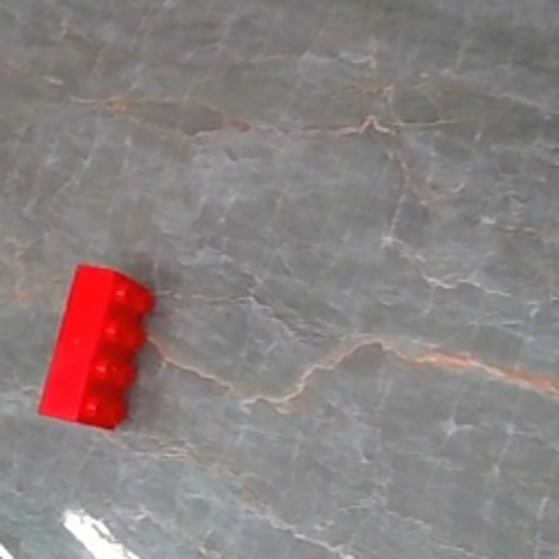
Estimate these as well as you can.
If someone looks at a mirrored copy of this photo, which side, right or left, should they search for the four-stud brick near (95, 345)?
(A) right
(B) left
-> (A)
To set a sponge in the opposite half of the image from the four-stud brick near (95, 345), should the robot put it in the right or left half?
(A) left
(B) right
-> (B)
